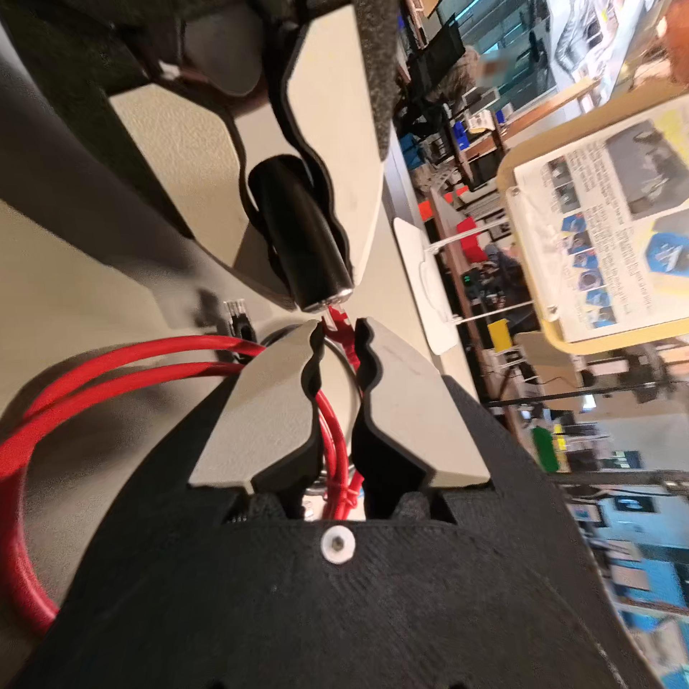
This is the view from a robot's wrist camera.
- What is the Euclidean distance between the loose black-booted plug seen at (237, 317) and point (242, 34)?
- 0.113 m.
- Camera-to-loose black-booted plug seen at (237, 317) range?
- 0.163 m.
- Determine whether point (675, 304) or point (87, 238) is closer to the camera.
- Point (87, 238).
